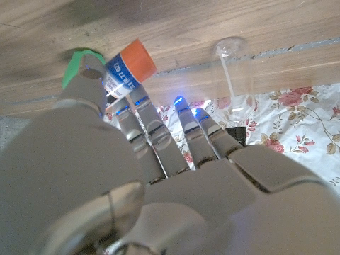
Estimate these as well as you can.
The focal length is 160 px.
How far back from the glue stick near (125, 69) is the point at (67, 16) along the optical axis? Measure in millimeters.
66 mm
How far back from the point at (177, 152) is the point at (209, 75) along the optical axis? Measure in millimeters.
241 mm
How far back from the point at (145, 120) is the point at (92, 30) along the optical axis? Measure in millimeters.
80 mm
